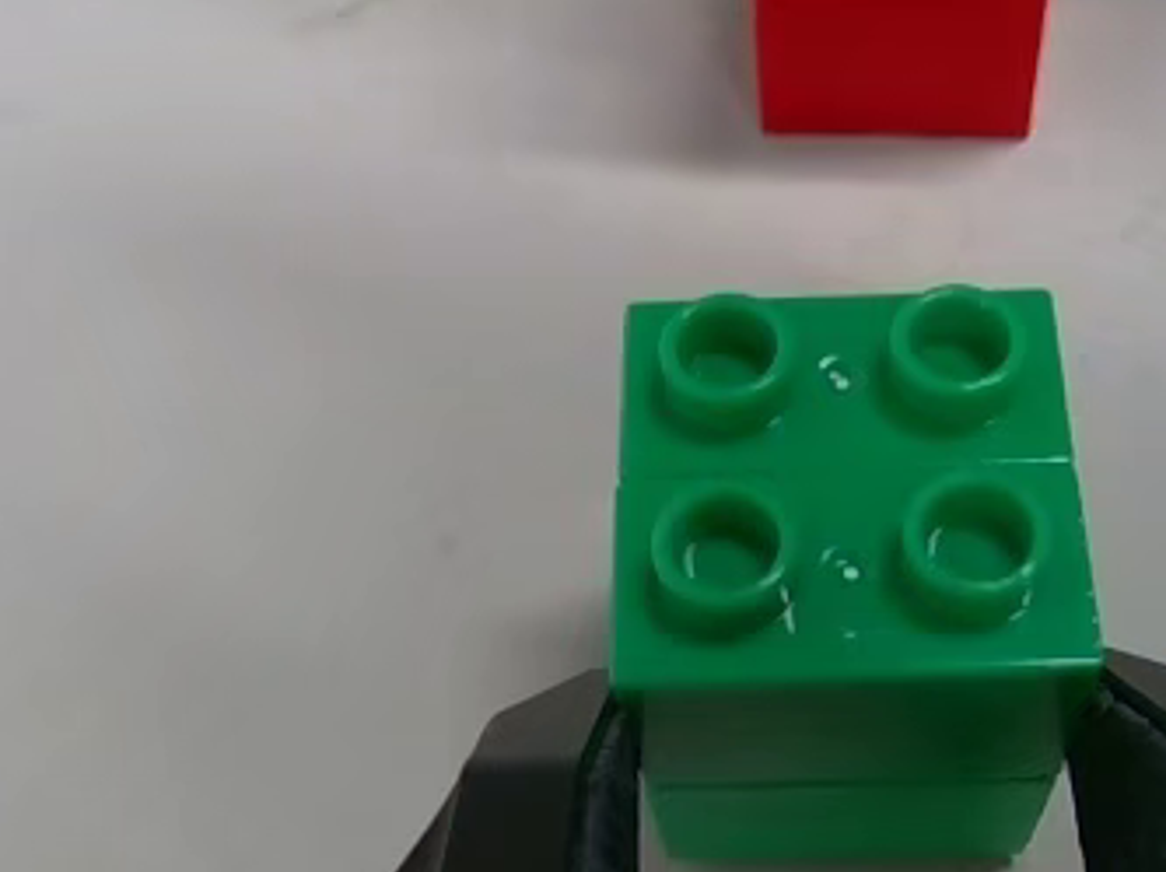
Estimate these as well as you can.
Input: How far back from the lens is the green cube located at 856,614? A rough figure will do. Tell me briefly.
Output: Approximately 4 in.
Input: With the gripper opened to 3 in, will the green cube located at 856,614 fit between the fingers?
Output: Yes.
